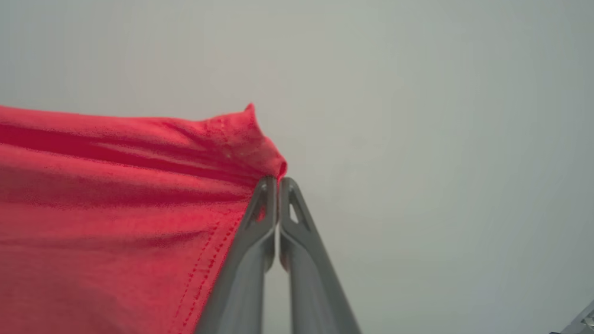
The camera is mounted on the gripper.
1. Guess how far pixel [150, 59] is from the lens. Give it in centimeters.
34.0
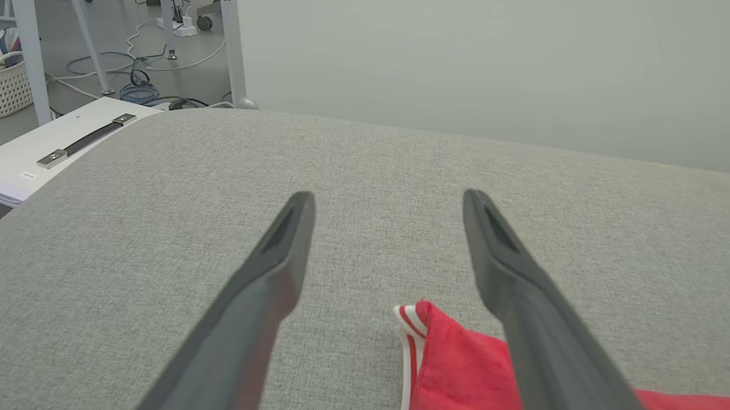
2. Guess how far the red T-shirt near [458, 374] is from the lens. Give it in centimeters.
19.0
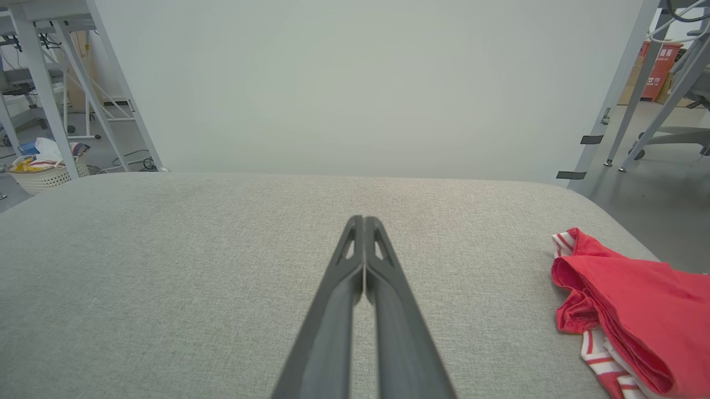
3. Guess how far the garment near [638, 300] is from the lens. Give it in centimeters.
23.5
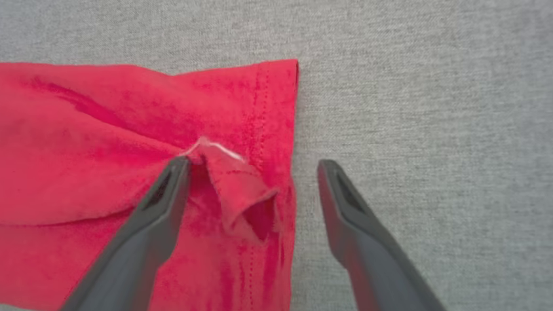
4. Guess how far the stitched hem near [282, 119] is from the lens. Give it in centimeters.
14.0
